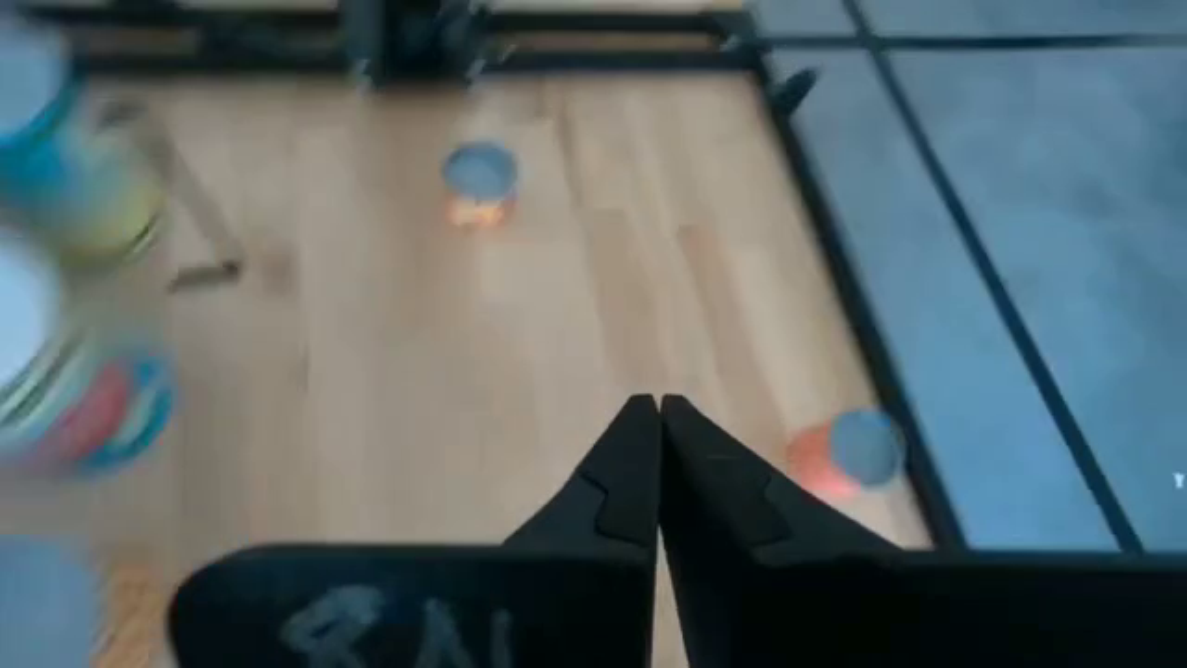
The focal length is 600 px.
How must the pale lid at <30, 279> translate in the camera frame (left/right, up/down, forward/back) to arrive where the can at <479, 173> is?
9.7 centimeters right, 11.8 centimeters up and 31.0 centimeters forward.

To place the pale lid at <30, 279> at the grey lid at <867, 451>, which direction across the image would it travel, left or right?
Right.

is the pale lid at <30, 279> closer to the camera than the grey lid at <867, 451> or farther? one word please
Closer.

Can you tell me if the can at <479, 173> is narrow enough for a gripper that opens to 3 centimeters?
No.

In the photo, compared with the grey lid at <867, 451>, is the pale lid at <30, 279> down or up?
Up.

